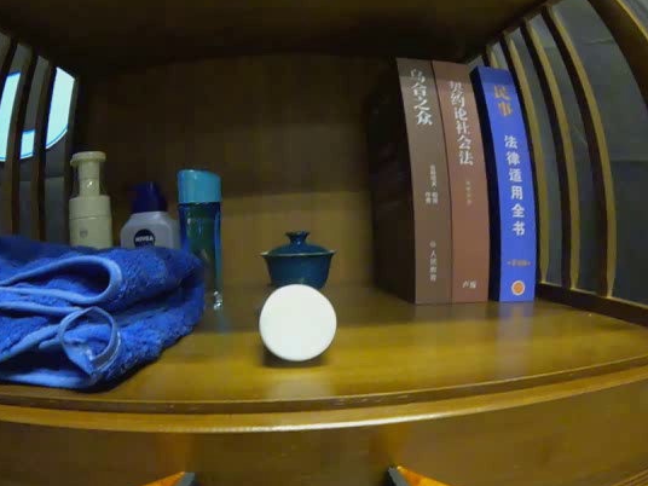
### what depth is point <65, 148> at
(in metres) Just the number.
0.433

### Taking 0.077 m as the threshold, is point <325, 375> beyond it from the camera?
yep

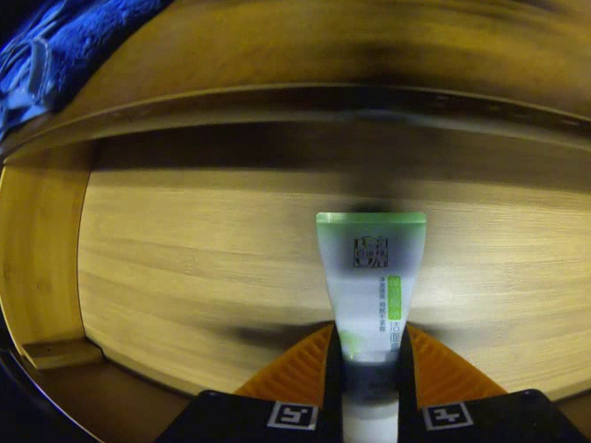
### what depth is point <204, 328> at
(in metres) Just the number.
0.154

### Taking 0.06 m as the threshold, is point <514, 358> beyond it from the camera?
yep

